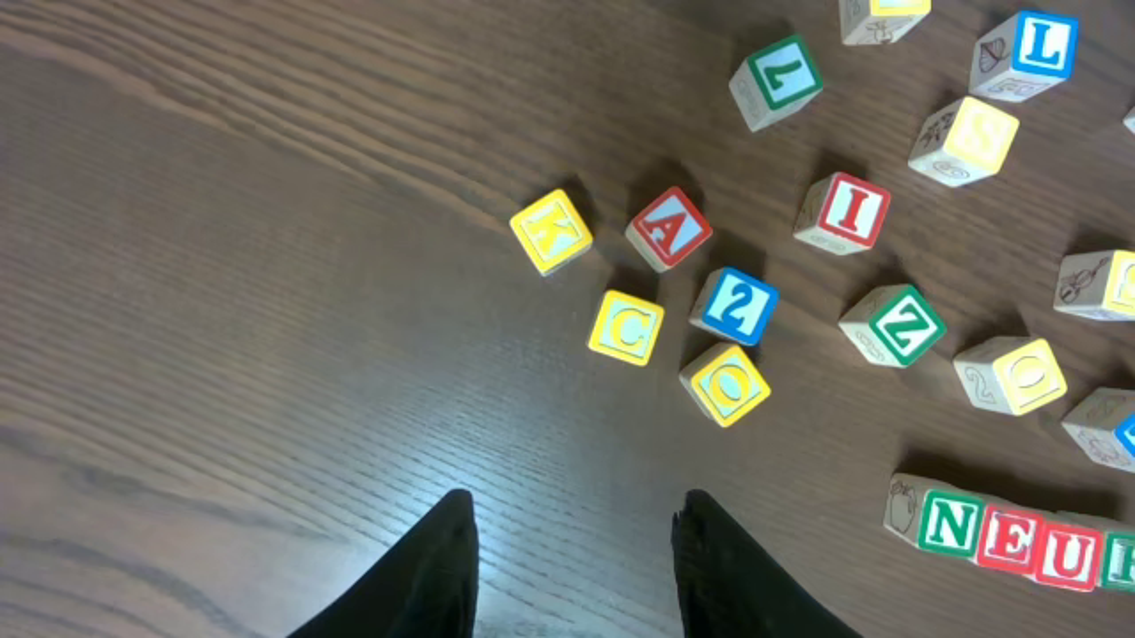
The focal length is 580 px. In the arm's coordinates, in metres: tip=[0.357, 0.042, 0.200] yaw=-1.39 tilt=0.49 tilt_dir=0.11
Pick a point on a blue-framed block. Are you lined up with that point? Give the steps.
Blue-framed block: pixel (1022, 64)
Going straight down, the gripper lands at: (553, 396)
Offset right in the picture ≈ 0.227 m
Offset up in the picture ≈ 0.167 m
Picture right, in the arm's axes = (cos(yaw), sin(yaw)) = (cos(-1.39), sin(-1.39)) = (0.180, -0.984)
Picture up, in the arm's axes = (-sin(yaw), cos(yaw)) = (0.984, 0.180)
Move = offset right · picture right + offset up · picture up = 0.227 · (0.180, -0.984) + 0.167 · (0.984, 0.180) = (0.205, -0.193) m
Target = tip + move = (0.357, 0.042) + (0.205, -0.193) = (0.562, -0.151) m
Distance to move = √(0.205² + (-0.193)²) = 0.282 m
Lined up (within 0.02 m)? 0.282 ≥ 0.02, so no
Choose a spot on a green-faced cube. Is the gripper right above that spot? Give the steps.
Green-faced cube: pixel (777, 82)
Going straight down, the gripper lands at: (553, 396)
Offset right in the picture ≈ 0.106 m
Offset up in the picture ≈ 0.155 m
Picture right, in the arm's axes = (cos(yaw), sin(yaw)) = (cos(-1.39), sin(-1.39)) = (0.180, -0.984)
Picture up, in the arm's axes = (-sin(yaw), cos(yaw)) = (0.984, 0.180)
Move = offset right · picture right + offset up · picture up = 0.106 · (0.180, -0.984) + 0.155 · (0.984, 0.180) = (0.172, -0.076) m
Target = tip + move = (0.357, 0.042) + (0.172, -0.076) = (0.529, -0.034) m
Distance to move = √(0.172² + (-0.076)²) = 0.188 m
Lined up (within 0.02 m)? 0.188 ≥ 0.02, so no
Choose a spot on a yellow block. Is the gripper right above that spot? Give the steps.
Yellow block: pixel (550, 227)
Going straight down, the gripper lands at: (553, 396)
Offset right in the picture ≈ -0.002 m
Offset up in the picture ≈ 0.083 m
Picture right, in the arm's axes = (cos(yaw), sin(yaw)) = (cos(-1.39), sin(-1.39)) = (0.180, -0.984)
Picture up, in the arm's axes = (-sin(yaw), cos(yaw)) = (0.984, 0.180)
Move = offset right · picture right + offset up · picture up = -0.002 · (0.180, -0.984) + 0.083 · (0.984, 0.180) = (0.081, 0.017) m
Target = tip + move = (0.357, 0.042) + (0.081, 0.017) = (0.438, 0.059) m
Distance to move = √(0.081² + 0.017²) = 0.083 m
Lined up (within 0.02 m)? 0.083 ≥ 0.02, so no
